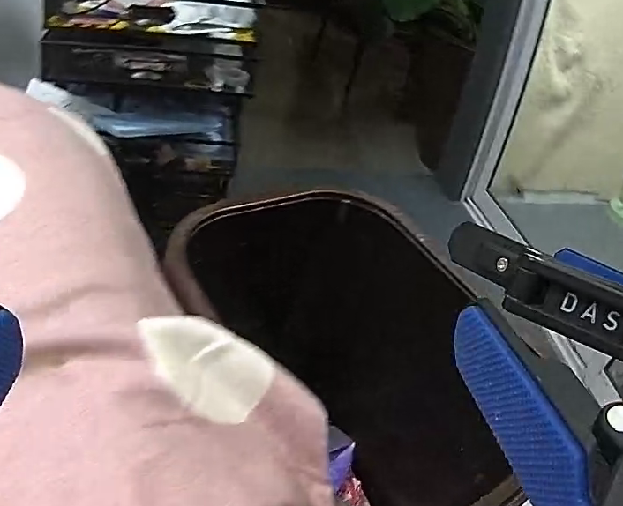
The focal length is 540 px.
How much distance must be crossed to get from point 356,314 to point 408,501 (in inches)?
8.07

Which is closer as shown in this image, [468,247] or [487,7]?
[468,247]

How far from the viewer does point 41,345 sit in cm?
19.5

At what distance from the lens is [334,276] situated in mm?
512

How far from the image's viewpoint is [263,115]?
2.211m

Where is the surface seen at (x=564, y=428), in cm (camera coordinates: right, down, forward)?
(4.0, 2.9, 7.7)

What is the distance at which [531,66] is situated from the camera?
151.1 centimetres

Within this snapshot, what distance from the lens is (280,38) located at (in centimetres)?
319.4

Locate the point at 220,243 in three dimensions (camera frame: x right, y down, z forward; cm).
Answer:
(-7.2, -0.7, 43.0)

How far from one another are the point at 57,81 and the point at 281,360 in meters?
0.520

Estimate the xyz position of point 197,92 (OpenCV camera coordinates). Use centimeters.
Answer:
(-16.7, -23.5, 75.9)

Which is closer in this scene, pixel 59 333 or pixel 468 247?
pixel 59 333

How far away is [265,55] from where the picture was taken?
285.7cm

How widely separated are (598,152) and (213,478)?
200.1 centimetres

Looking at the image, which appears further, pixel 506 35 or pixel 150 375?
pixel 506 35

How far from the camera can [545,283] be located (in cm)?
16.8

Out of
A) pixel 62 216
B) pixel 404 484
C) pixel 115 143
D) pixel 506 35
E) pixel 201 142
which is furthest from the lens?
pixel 506 35

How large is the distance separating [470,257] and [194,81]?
63.8 cm

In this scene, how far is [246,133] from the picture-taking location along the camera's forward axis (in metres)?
2.037

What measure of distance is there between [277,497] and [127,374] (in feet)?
0.255

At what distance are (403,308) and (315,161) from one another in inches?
60.58

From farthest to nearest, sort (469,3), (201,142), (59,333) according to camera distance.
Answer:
1. (469,3)
2. (201,142)
3. (59,333)

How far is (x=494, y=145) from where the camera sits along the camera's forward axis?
1.689 m
